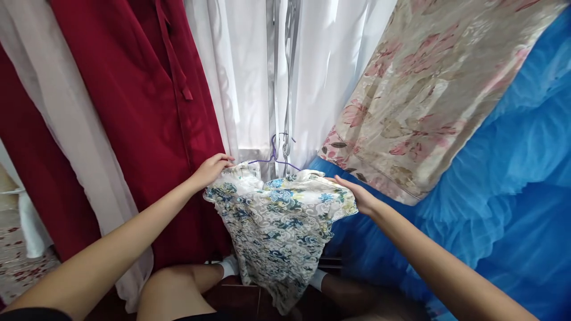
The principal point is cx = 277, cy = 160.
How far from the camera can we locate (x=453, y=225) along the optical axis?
0.283 meters

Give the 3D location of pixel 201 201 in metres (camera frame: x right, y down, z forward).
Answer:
(-0.294, 0.212, 0.552)

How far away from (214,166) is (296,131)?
0.427 m

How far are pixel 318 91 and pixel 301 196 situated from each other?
0.533 m

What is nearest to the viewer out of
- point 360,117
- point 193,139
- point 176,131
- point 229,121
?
point 176,131

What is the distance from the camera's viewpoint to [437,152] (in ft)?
0.930

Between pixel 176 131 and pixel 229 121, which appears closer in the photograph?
pixel 176 131

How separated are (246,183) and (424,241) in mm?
385

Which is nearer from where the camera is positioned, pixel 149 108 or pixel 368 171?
pixel 149 108

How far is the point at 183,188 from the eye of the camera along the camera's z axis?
0.285 metres

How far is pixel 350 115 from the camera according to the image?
0.509 meters

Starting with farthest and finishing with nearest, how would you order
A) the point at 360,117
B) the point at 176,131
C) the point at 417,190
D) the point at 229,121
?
the point at 229,121 → the point at 360,117 → the point at 176,131 → the point at 417,190

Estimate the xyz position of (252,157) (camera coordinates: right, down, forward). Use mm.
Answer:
(-129, -23, 742)

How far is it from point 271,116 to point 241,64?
37.4 cm

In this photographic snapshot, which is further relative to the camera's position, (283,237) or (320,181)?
(283,237)

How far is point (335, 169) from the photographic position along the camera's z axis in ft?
1.845

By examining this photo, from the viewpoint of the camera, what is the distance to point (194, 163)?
0.464 metres

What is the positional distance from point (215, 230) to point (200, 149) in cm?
51.0

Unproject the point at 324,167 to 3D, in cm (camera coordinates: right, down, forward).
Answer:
(19.1, 3.9, 57.8)

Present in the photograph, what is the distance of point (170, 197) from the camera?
0.879 feet

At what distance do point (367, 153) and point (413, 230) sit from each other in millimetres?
250

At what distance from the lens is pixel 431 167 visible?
0.292 meters

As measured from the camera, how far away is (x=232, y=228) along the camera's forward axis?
486 millimetres
